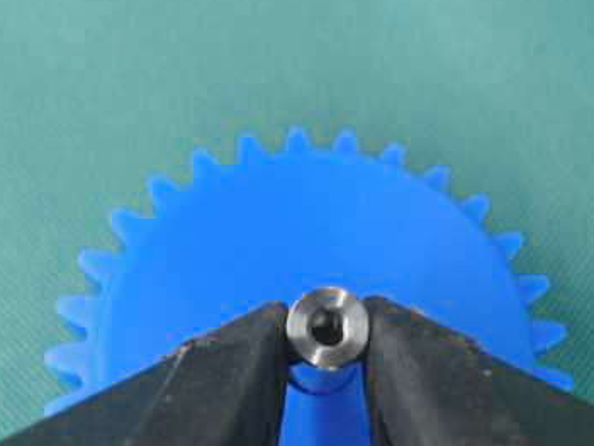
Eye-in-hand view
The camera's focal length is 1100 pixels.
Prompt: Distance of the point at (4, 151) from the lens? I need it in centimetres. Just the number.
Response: 23

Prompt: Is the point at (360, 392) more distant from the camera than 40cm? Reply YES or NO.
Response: NO

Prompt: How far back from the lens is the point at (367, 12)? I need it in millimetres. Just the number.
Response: 243

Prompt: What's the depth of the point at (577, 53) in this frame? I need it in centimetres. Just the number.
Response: 24

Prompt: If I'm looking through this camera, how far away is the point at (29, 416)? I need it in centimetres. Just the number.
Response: 22

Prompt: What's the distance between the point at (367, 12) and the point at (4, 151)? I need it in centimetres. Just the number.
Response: 8

